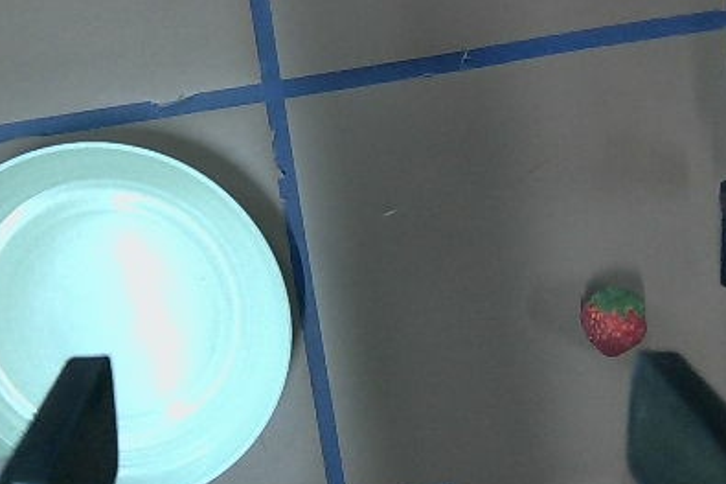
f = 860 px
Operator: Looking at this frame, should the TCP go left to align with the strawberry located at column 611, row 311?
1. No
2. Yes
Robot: 1
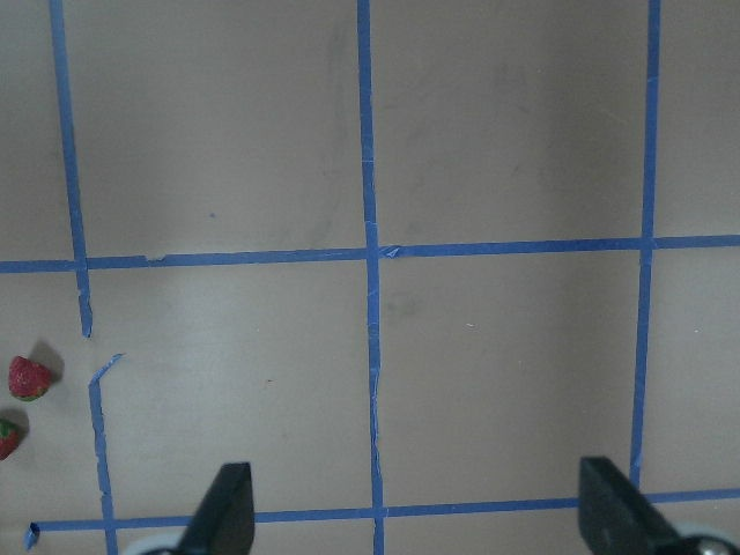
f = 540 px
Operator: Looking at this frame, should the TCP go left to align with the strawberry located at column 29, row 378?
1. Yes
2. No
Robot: 1
